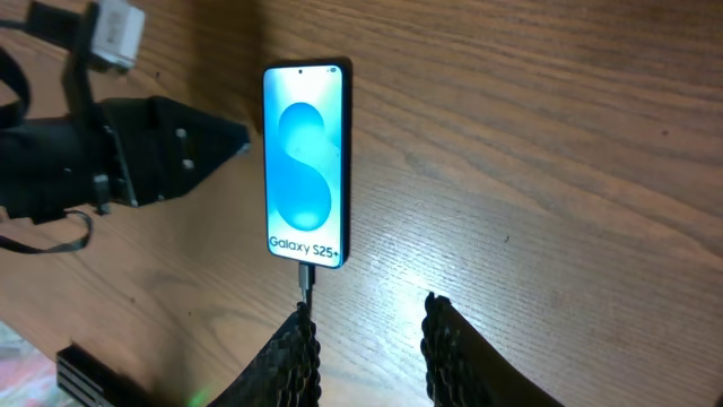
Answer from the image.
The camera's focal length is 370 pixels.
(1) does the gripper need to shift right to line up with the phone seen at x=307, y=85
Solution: no
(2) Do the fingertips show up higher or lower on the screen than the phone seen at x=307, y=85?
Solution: lower
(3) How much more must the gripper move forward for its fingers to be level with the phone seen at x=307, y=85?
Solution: about 8.4 inches
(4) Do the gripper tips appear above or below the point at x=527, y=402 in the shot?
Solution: above
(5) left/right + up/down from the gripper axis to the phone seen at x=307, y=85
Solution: 1.5 inches left, 1.4 inches up
